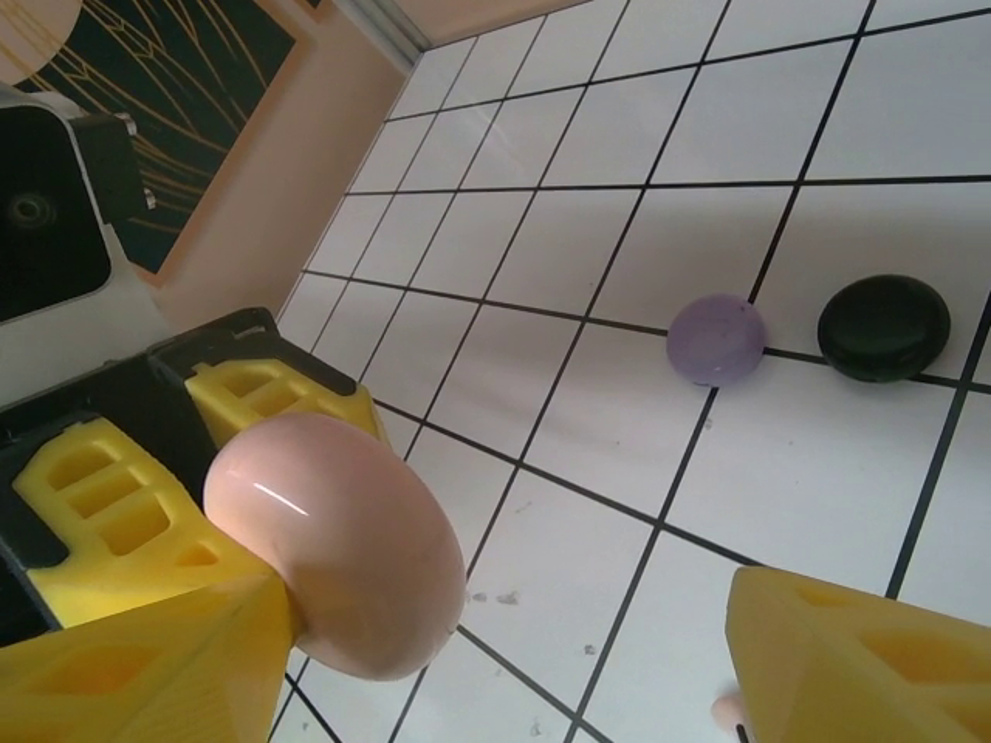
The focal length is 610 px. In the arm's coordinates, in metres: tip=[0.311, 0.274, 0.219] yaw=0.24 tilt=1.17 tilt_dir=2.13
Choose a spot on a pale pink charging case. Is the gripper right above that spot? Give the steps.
Pale pink charging case: at (333, 542)
Spot straight below the gripper: (836, 712)
Error right in the image ≈ -0.012 m
Error up in the image ≈ 0.005 m
Image right, in the arm's axes = (cos(yaw), sin(yaw)) = (cos(0.24), sin(0.24)) = (0.971, 0.238)
Image up, in the arm's axes = (-sin(yaw), cos(yaw)) = (-0.238, 0.971)
Move = error right * image right + error up * image up = -0.012 * (0.971, 0.238) + 0.005 * (-0.238, 0.971) = (-0.013, 0.002) m
Target = tip + move = (0.311, 0.274) + (-0.013, 0.002) = (0.298, 0.276) m
Distance to move = sqrt((-0.013)^2 + 0.002^2) = 0.013 m
Lined up (within 0.02 m)? 0.013 < 0.02, so yes
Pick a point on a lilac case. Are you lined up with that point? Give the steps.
Lilac case: at (717, 339)
Spot straight below the gripper: (836, 712)
Error right in the image ≈ -0.001 m
Error up in the image ≈ 0.162 m
Image right, in the arm's axes = (cos(yaw), sin(yaw)) = (cos(0.24), sin(0.24)) = (0.971, 0.238)
Image up, in the arm's axes = (-sin(yaw), cos(yaw)) = (-0.238, 0.971)
Move = error right * image right + error up * image up = -0.001 * (0.971, 0.238) + 0.162 * (-0.238, 0.971) = (-0.040, 0.157) m
Target = tip + move = (0.311, 0.274) + (-0.040, 0.157) = (0.271, 0.431) m
Distance to move = sqrt((-0.040)^2 + 0.157^2) = 0.162 m
Lined up (within 0.02 m)? 0.162 >= 0.02, so no
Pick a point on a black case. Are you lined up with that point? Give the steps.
Black case: at (883, 327)
Spot straight below the gripper: (836, 712)
Error right in the image ≈ 0.066 m
Error up in the image ≈ 0.136 m
Image right, in the arm's axes = (cos(yaw), sin(yaw)) = (cos(0.24), sin(0.24)) = (0.971, 0.238)
Image up, in the arm's axes = (-sin(yaw), cos(yaw)) = (-0.238, 0.971)
Move = error right * image right + error up * image up = 0.066 * (0.971, 0.238) + 0.136 * (-0.238, 0.971) = (0.032, 0.148) m
Target = tip + move = (0.311, 0.274) + (0.032, 0.148) = (0.343, 0.422) m
Distance to move = sqrt(0.032^2 + 0.148^2) = 0.151 m
Lined up (within 0.02 m)? 0.151 >= 0.02, so no
